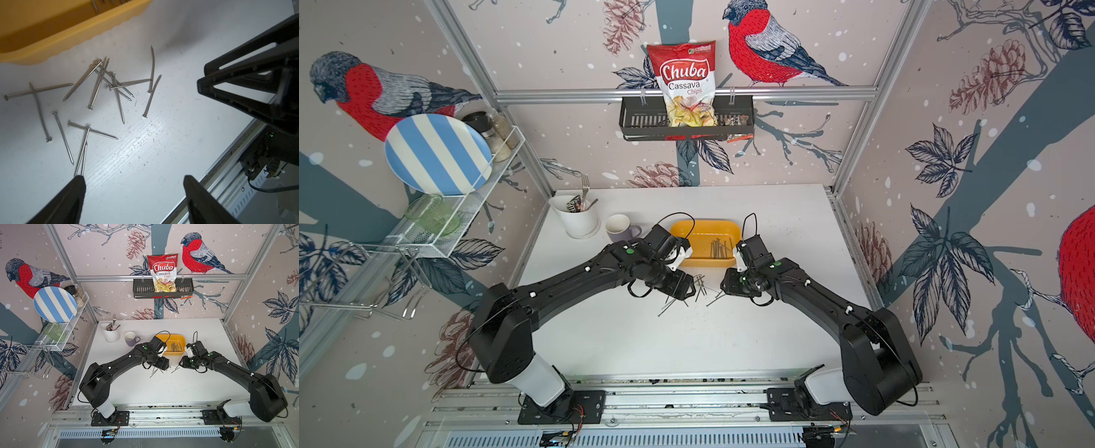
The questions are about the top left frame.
- how far is the dozen loose nails @ (100, 83) off the gripper centerline, left or right (cm)?
- About 5.1 centimeters to the left.
- In this camera frame, is the dozen loose nails @ (100, 83) above or below where the gripper is pointing, i.e. should it move up or down?
- It's up.
